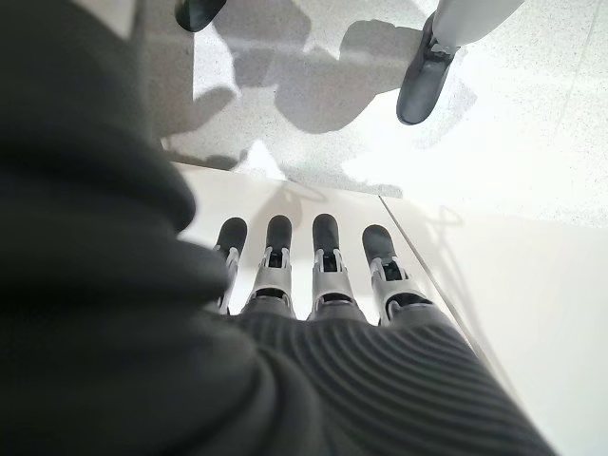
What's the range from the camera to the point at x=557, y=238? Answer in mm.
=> The point at x=557, y=238 sits about 376 mm away.
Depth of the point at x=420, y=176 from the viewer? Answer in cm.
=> Roughly 56.1 cm.
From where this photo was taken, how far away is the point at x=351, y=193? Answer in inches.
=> Maybe 18.9 in.
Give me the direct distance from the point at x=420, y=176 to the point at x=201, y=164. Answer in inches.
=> I get 17.7 in.
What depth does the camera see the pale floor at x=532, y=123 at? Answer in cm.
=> Its depth is about 50.4 cm.
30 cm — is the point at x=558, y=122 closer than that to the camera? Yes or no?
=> No.
